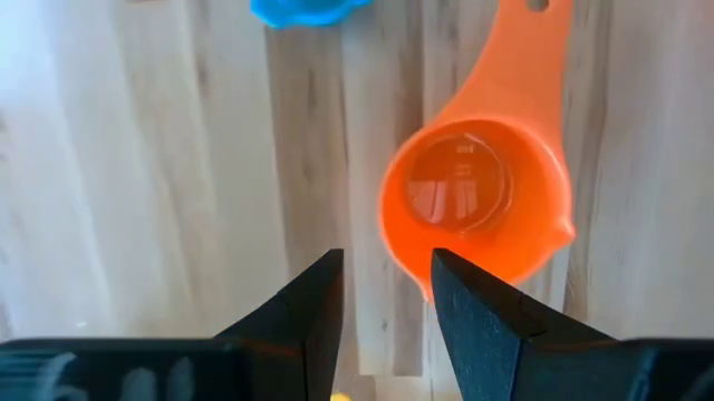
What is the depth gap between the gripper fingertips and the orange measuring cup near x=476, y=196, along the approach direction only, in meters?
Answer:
0.105 m ahead.
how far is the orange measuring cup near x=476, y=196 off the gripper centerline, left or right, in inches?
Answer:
2.3 in right, roughly.
